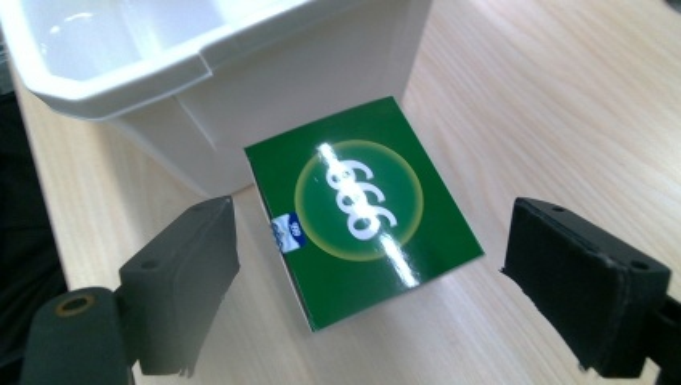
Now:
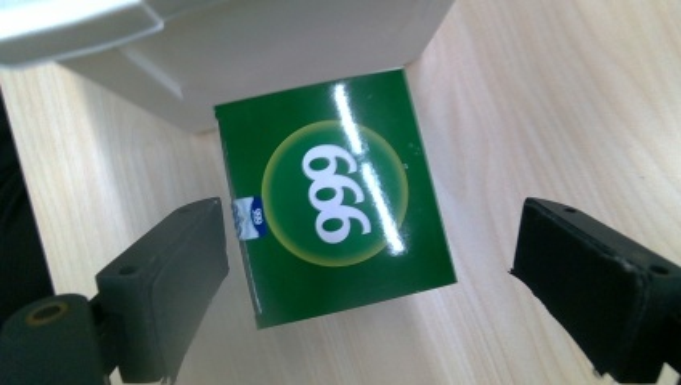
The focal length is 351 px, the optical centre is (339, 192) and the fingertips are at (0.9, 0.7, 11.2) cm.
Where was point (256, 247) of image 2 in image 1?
[298, 256]
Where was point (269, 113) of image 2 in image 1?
[291, 144]
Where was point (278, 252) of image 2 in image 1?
[318, 256]
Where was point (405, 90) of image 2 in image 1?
[400, 112]
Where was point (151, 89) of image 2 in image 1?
[191, 142]
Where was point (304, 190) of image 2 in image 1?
[332, 199]
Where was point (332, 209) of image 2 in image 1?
[360, 210]
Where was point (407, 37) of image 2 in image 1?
[390, 81]
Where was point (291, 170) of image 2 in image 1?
[318, 185]
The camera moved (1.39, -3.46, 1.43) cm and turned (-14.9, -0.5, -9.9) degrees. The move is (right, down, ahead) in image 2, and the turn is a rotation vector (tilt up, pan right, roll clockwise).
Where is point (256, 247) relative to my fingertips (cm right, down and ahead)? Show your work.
In image 1: (298, 256)
Lens distortion: small
Without the rotation = (298, 256) rotated by (14.9, 0.5, 9.9) degrees = (299, 157)
Parallax in y = 157 - 247 = -90 px
Pixels from centre = 157 - 192 = -35 px
Depth = (focal length * move down - pixels from centre * move ahead) / parallax = (351 * (-3.46) - (-35) * 1.43) / (-90) = (-1214.46 - (-50.05)) / (-90) = -1164.41 / (-90) = 12.9 cm
Right of the camera = (x - centre x) * depth / focal length = (256 - 339) * 12.9 / 351 = -3.1 cm
Down from the camera = (y - centre y) * depth / focal length = (247 - 192) * 12.9 / 351 = 2.0 cm
From the fingertips = (right, down, depth) - fingertips = (-3.1, 2.0, 12.9) - (0.9, 0.7, 11.2) = (-4.0, 1.3, 1.7) cm
Would the fingertips close on that exact spot? no
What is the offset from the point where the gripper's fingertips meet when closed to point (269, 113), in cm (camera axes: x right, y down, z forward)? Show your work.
In image 1: (291, 144)
Lens distortion: small
Without the rotation = (291, 144) rotated by (14.9, 0.5, 9.9) degrees = (309, 38)
Parallax in y = 38 - 113 = -75 px
Pixels from centre = 38 - 192 = -154 px
Depth = (focal length * move down - pixels from centre * move ahead) / parallax = (351 * (-3.46) - (-154) * 1.43) / (-75) = (-1214.46 - (-220.22)) / (-75) = -994.24 / (-75) = 13.3 cm
Right of the camera = (x - centre x) * depth / focal length = (269 - 339) * 13.3 / 351 = -2.7 cm
Down from the camera = (y - centre y) * depth / focal length = (113 - 192) * 13.3 / 351 = -3.0 cm
From the fingertips = (right, down, depth) - fingertips = (-2.7, -3.0, 13.3) - (0.9, 0.7, 11.2) = (-3.6, -3.7, 2.1) cm
Would the fingertips close on that exact spot? no
